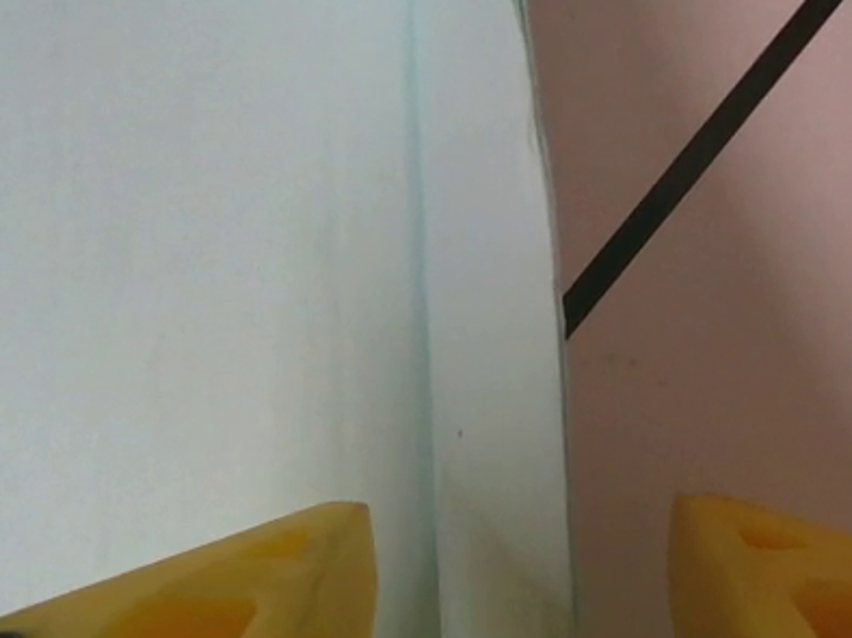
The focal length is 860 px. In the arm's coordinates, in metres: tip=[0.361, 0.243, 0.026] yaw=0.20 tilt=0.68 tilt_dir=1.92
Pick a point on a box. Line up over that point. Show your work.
Box: pixel (137, 178)
Spot straight below the gripper: (522, 539)
Gap right in the image ~ -0.056 m
Gap up in the image ~ 0.048 m
Image right, in the arm's axes = (cos(yaw), sin(yaw)) = (cos(0.20), sin(0.20)) = (0.980, 0.199)
Image up, in the arm's axes = (-sin(yaw), cos(yaw)) = (-0.199, 0.980)
Move = gap right * image right + gap up * image up = -0.056 * (0.980, 0.199) + 0.048 * (-0.199, 0.980) = (-0.064, 0.036) m
Goal = tip + move = (0.361, 0.243) + (-0.064, 0.036) = (0.297, 0.279) m
Distance to move = sqrt((-0.064)**2 + 0.036**2) = 0.073 m
Lined up to begin with (within 0.02 m)? 0.073 >= 0.02, so no
